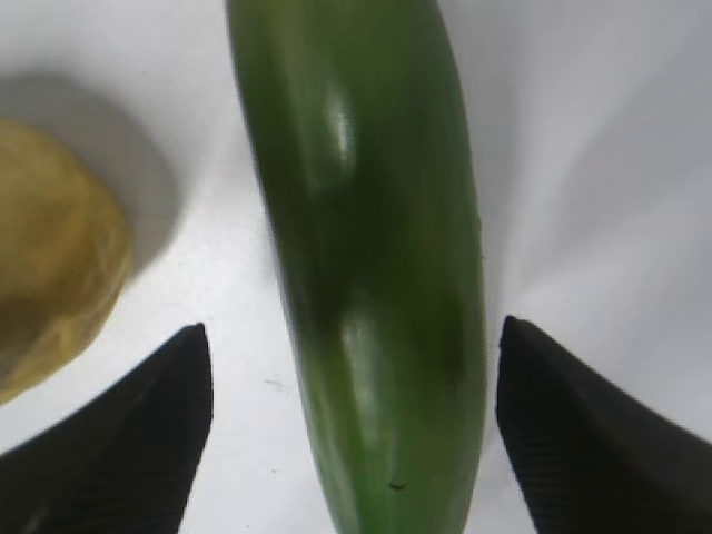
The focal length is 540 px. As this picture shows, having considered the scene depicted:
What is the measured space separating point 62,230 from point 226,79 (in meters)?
0.051

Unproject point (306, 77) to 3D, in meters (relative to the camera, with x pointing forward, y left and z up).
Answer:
(0.104, 0.010, 0.032)

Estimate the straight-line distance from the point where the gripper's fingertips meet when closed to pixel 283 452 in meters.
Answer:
0.070

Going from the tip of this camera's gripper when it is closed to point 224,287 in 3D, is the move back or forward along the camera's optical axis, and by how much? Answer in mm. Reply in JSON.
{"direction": "forward", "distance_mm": 32}

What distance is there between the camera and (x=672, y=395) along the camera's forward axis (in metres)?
0.159

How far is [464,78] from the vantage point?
0.132 m

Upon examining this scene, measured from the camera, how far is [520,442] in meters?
0.107

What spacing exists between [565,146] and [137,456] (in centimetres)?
11.4

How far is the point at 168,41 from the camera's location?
0.129 meters

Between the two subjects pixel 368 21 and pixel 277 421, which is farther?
pixel 277 421

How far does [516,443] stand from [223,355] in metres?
0.089

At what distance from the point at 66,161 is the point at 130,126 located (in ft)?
0.072

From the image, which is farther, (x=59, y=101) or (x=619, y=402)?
(x=59, y=101)

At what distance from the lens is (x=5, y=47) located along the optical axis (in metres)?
0.130

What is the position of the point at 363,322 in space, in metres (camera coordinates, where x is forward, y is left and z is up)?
(0.109, -0.001, -0.015)

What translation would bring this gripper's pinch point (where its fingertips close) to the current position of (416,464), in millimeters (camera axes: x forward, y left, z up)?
(-4, -14, -21)

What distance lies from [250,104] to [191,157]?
33mm

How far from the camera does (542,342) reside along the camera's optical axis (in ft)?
0.347

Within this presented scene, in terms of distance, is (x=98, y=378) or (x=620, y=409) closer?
(x=620, y=409)

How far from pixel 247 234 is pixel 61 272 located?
0.153 ft

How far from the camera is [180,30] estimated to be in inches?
5.04

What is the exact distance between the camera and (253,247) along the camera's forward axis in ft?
0.484

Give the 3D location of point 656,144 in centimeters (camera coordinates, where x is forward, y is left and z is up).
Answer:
(13.4, -7.3, 2.5)

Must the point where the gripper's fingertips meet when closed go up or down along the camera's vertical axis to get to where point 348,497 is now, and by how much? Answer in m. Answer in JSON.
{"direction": "down", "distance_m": 0.030}

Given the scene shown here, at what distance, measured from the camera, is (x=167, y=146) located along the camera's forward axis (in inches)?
5.46
